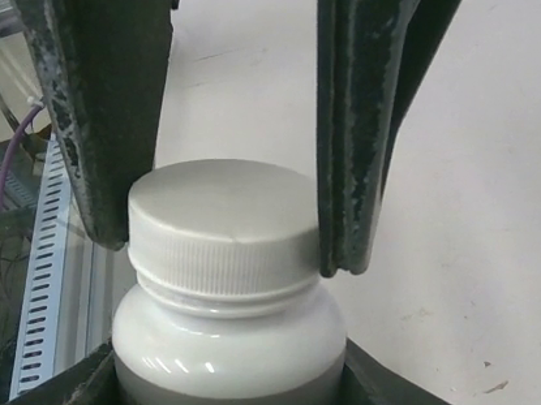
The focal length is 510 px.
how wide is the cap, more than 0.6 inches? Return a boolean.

True

